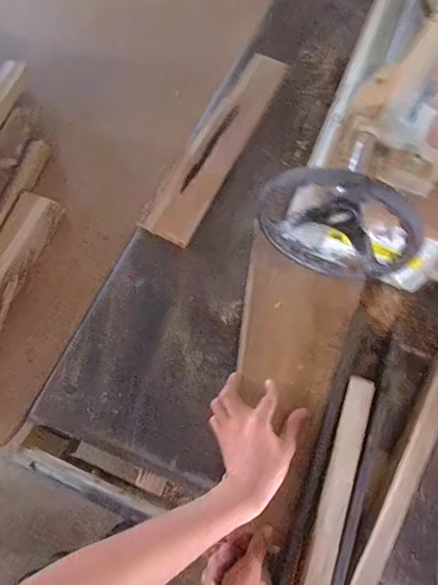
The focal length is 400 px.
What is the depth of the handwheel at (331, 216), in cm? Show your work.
Endpoints: (257, 218), (423, 227)
Actual size: about 20.4 cm
Size in pixels = sqrt((423 - 257)^2 + (227 - 218)^2) = 166 px
Distance from the camera = focal length * actual size / size in pixels = 400 * 20.4 / 166 = 49.2 cm
